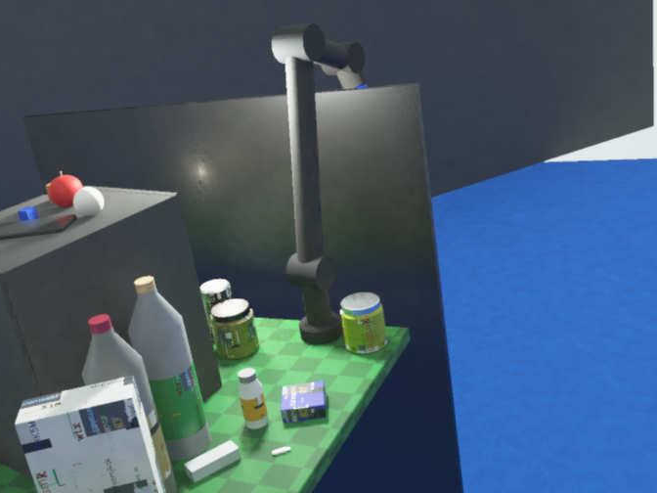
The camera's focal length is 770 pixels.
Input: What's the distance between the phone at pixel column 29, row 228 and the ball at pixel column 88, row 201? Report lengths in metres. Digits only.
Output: 0.10
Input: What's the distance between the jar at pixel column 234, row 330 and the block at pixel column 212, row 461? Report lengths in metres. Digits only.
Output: 0.36
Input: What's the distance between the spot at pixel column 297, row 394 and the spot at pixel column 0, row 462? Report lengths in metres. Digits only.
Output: 0.54
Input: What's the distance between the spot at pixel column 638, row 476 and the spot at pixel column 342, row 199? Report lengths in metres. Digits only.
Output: 1.39
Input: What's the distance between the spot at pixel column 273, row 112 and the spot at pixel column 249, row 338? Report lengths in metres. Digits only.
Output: 0.52
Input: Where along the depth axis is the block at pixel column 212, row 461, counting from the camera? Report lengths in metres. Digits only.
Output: 1.23
